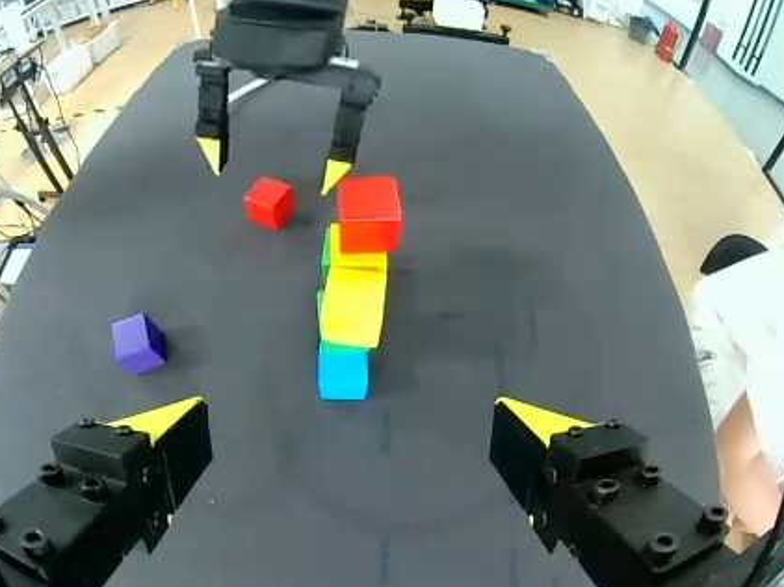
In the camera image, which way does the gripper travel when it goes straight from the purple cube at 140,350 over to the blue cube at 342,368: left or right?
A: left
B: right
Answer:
B: right
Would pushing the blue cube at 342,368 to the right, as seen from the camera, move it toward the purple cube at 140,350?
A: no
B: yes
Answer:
A: no
